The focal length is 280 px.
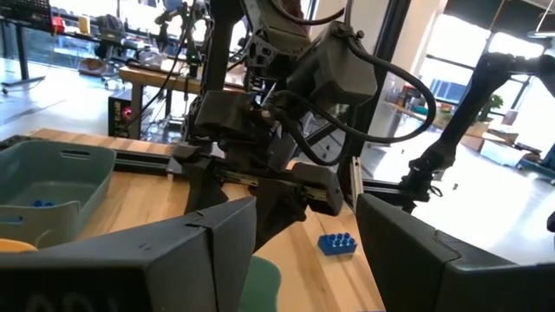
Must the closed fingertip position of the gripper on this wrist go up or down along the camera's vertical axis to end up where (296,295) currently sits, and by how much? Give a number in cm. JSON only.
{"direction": "down", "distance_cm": 17.4}

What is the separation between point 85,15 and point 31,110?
127.6 centimetres

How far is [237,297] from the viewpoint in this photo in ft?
0.26

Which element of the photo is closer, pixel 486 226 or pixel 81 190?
pixel 81 190

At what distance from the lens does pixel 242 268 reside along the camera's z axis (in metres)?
0.08

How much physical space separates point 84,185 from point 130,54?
3.50 metres

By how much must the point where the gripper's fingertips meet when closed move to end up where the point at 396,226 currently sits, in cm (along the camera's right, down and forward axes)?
(2.1, -0.1, -3.4)

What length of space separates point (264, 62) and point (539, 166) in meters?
6.13

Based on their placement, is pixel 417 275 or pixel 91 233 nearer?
pixel 417 275

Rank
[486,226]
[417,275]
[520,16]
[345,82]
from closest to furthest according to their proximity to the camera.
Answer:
[417,275] → [345,82] → [486,226] → [520,16]

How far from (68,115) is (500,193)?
5198 millimetres

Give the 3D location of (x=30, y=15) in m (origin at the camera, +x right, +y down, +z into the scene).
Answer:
(-2.577, -1.482, 2.874)

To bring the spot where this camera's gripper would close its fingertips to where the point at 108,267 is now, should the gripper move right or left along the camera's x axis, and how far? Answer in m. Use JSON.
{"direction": "left", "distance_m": 0.032}

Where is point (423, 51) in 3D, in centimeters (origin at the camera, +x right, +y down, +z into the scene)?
(202.7, -152.0, 394.7)

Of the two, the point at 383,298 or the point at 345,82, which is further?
the point at 345,82

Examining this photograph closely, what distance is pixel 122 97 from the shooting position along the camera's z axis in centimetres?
225.2

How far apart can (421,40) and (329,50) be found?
4.40m

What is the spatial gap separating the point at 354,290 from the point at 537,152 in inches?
229.57

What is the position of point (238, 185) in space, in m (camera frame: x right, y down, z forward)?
(-0.097, 0.060, 0.643)

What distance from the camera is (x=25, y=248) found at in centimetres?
27.4

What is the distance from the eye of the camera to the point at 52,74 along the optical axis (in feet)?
11.24

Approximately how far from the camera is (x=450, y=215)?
2.82 metres

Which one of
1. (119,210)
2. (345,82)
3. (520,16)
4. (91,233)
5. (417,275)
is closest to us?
(417,275)

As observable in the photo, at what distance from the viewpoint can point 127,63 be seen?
1711 mm

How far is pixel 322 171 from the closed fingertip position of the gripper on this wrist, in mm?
115

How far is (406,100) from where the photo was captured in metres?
3.82

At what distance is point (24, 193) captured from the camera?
0.45 meters
